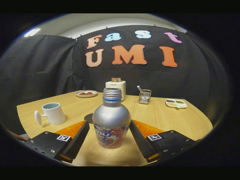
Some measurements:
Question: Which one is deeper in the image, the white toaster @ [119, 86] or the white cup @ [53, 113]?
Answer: the white toaster

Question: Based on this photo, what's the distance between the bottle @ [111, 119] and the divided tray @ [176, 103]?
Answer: about 500 mm

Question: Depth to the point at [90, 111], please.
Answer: about 356 mm

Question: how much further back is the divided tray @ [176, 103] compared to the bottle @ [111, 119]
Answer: about 320 mm

